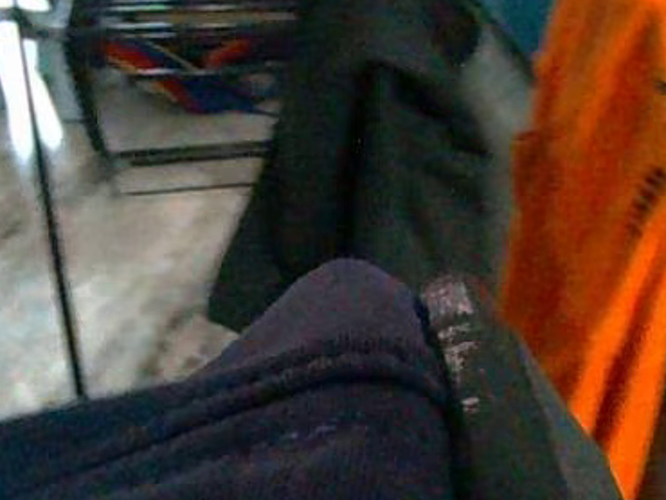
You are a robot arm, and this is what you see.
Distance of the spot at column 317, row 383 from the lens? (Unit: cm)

7 centimeters

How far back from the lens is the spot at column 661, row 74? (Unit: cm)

40 centimeters

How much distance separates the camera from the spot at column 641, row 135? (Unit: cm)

41 centimeters

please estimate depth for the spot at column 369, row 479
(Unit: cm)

6 centimeters

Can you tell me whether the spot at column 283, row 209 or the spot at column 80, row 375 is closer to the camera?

The spot at column 283, row 209

